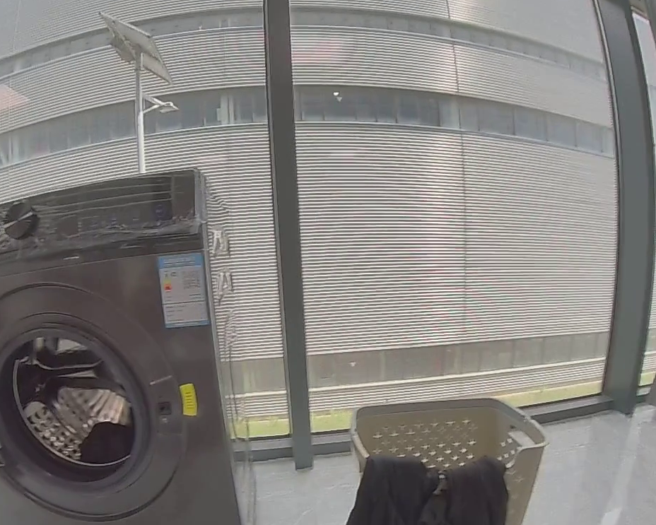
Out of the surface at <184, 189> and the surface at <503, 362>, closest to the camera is the surface at <184, 189>.
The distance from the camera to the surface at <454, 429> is 789 millimetres.
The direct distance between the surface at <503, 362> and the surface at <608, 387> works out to 646 millimetres.
